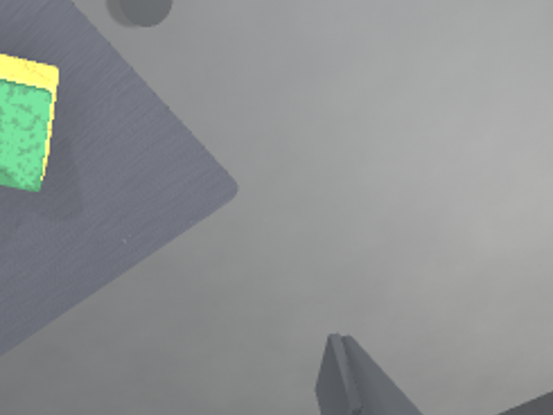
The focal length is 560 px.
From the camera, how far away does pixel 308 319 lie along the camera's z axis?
1.514 ft

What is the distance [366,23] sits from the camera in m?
0.327

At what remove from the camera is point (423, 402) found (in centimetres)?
56.2

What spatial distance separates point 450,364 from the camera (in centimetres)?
52.9

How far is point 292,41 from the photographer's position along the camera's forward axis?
32.4cm

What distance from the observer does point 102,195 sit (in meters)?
0.356

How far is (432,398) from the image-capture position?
0.559 meters

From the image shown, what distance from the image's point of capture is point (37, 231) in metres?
0.362
